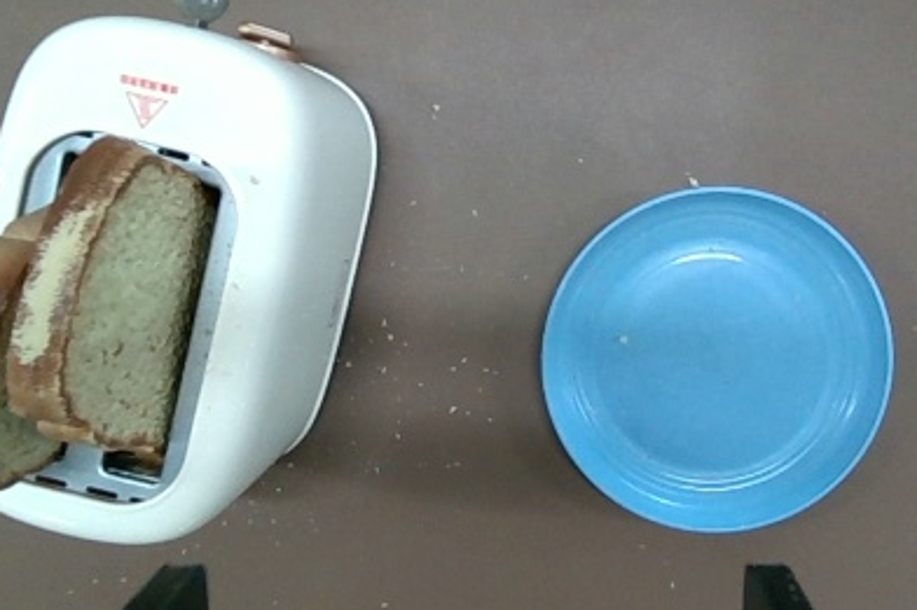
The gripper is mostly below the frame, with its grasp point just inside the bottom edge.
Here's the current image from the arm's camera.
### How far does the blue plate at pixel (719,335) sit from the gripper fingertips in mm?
384 millimetres

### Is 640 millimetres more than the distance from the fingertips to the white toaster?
Yes

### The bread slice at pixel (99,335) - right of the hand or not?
No

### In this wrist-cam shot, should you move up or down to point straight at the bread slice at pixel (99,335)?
Up

